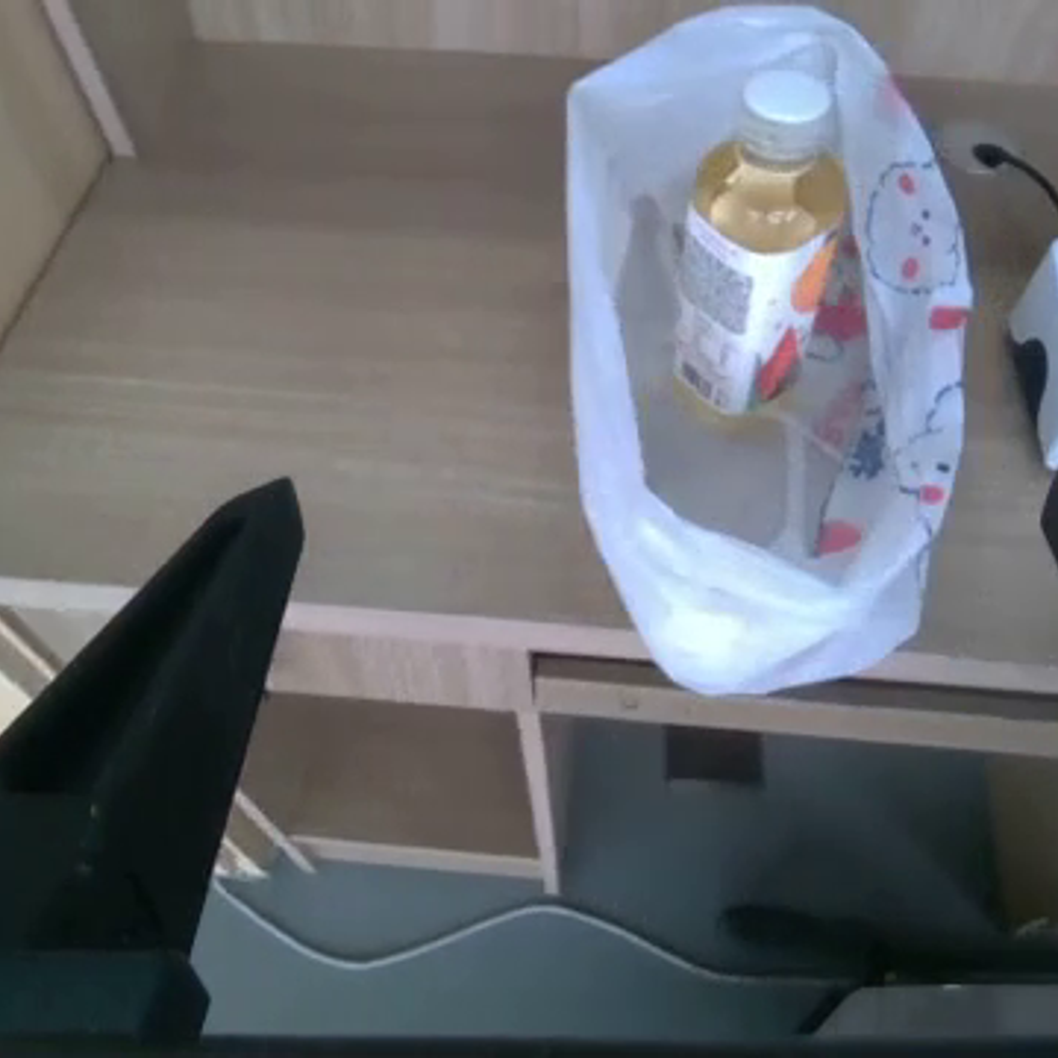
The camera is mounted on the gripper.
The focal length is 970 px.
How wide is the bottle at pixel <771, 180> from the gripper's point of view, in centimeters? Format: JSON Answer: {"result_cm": 6.5}
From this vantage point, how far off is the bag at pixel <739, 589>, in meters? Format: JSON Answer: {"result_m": 0.360}
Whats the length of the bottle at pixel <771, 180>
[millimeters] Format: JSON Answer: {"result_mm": 160}
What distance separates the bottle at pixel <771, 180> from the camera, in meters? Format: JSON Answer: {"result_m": 0.389}
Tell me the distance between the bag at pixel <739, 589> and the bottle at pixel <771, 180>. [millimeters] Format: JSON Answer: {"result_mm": 167}
